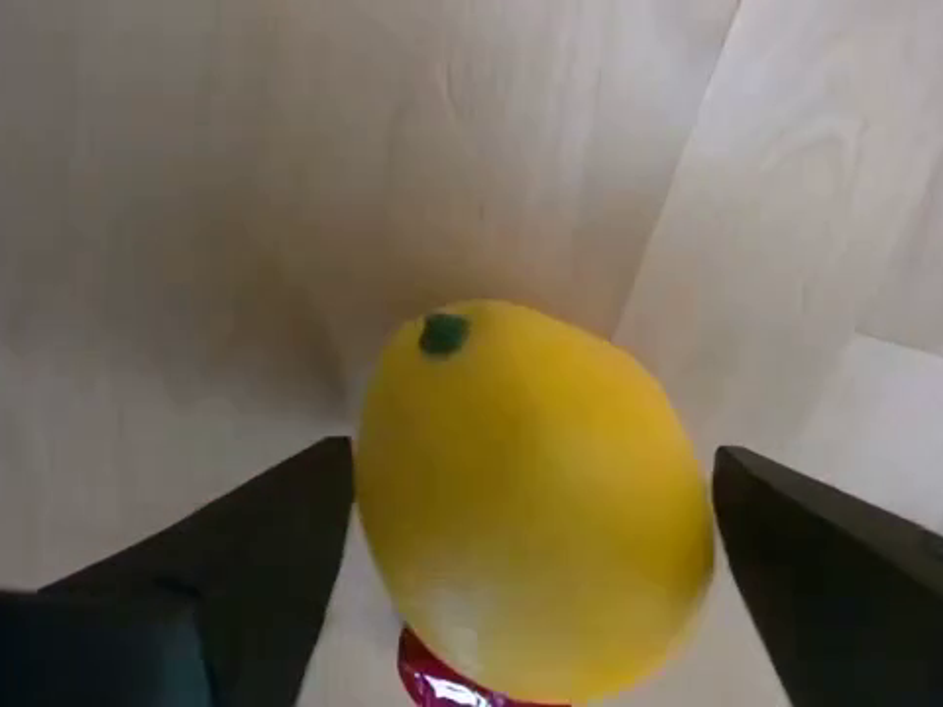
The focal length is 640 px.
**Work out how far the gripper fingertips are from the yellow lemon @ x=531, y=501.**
Something like 1.1 in.

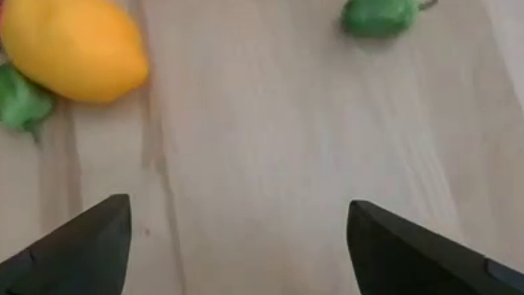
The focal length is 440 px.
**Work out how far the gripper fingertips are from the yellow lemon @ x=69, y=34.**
Something like 5.1 in.

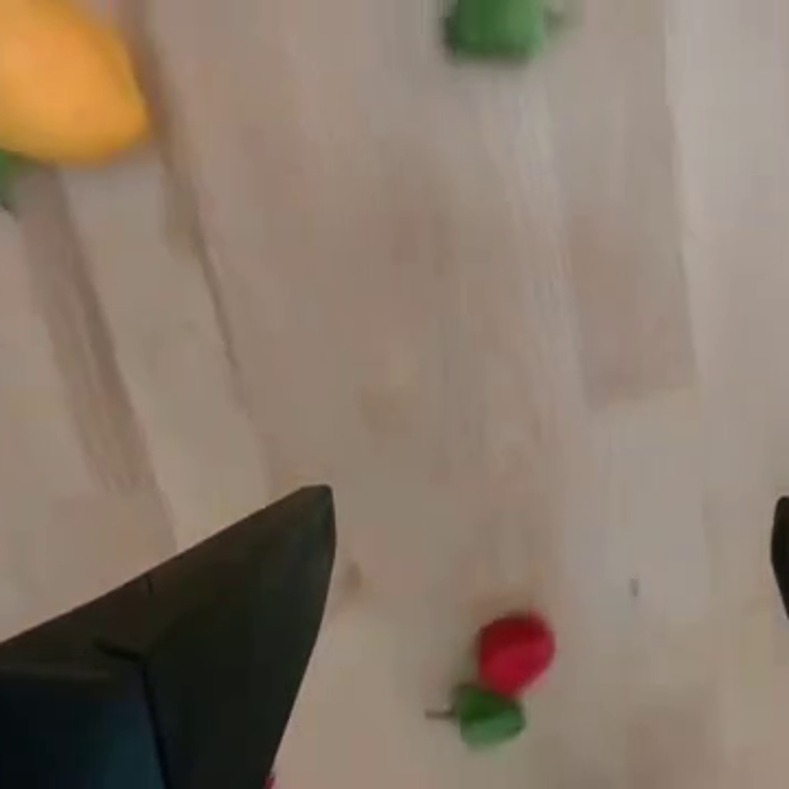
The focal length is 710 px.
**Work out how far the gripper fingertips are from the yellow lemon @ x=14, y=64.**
Something like 8.6 in.

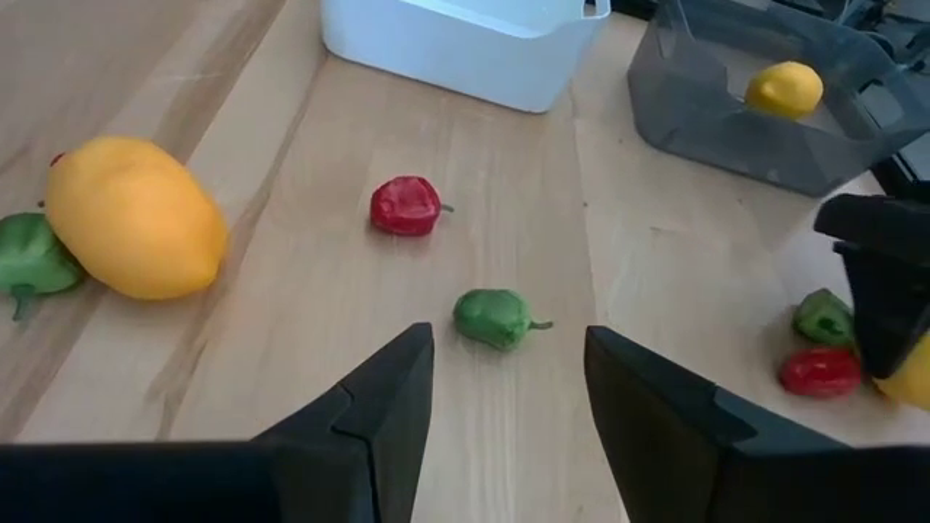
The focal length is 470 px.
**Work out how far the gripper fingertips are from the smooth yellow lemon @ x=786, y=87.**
Something like 14.5 in.

